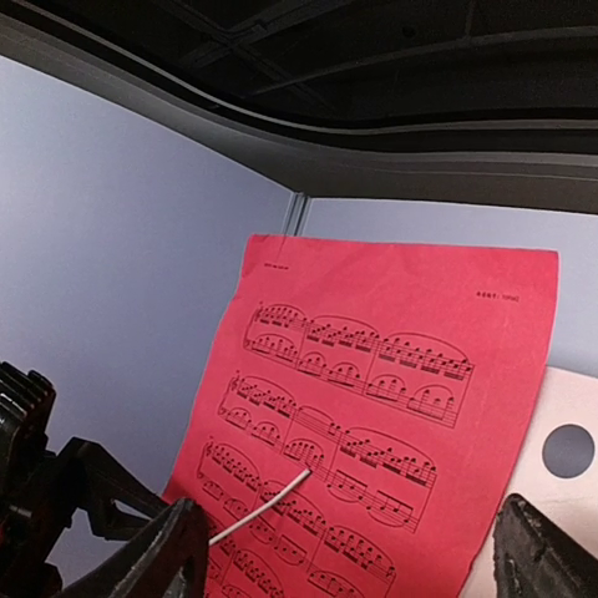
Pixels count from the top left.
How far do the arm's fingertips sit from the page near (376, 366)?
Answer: 4.0 in
